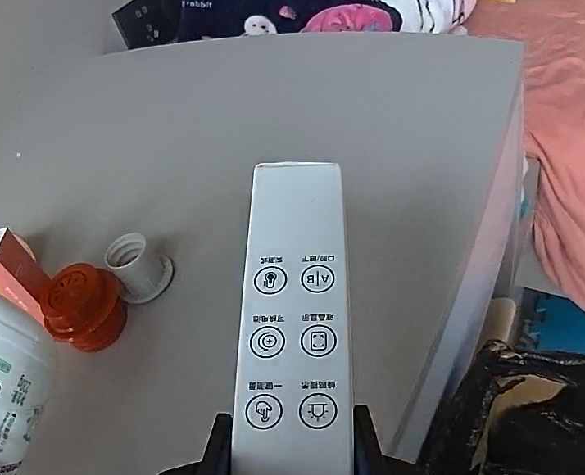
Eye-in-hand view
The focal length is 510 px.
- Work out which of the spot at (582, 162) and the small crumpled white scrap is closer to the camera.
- Not found.
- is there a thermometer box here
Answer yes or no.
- Yes.
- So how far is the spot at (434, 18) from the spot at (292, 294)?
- 75.5cm.
